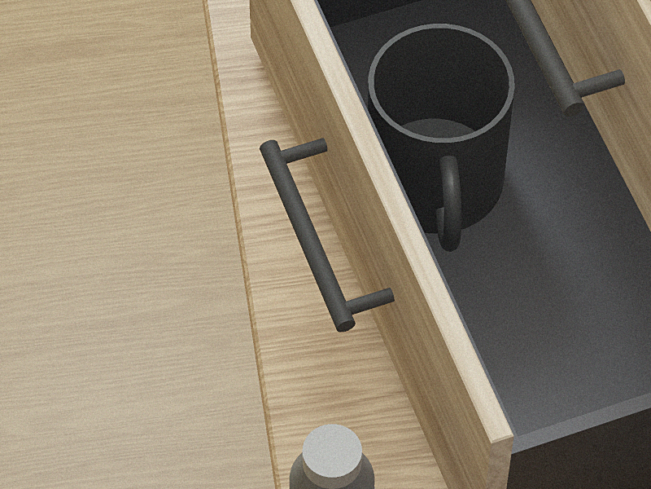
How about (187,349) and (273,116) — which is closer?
(273,116)

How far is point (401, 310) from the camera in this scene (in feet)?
4.256

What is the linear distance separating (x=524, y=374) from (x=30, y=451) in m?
1.025

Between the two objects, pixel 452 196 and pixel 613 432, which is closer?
pixel 613 432

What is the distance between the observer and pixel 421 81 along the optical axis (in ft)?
4.623

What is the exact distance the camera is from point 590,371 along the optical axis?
135.7cm

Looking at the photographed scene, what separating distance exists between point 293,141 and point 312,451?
0.924 ft

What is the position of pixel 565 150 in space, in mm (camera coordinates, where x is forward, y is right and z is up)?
(1436, 141, 55)

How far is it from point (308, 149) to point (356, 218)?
0.160 ft

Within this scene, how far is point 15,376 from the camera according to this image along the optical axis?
7.673ft

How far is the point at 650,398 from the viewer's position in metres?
1.230

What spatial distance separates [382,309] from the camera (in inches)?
52.98

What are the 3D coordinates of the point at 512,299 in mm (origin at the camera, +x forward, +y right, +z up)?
(1382, 106, -31)

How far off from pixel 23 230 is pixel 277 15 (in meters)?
1.086

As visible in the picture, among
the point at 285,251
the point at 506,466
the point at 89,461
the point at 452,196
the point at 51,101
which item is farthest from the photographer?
the point at 51,101

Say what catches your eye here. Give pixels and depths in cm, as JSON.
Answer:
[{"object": "mug", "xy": [444, 103], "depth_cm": 142.8}]

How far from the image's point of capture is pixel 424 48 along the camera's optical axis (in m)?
1.382

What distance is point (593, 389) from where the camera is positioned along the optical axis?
1.351 metres
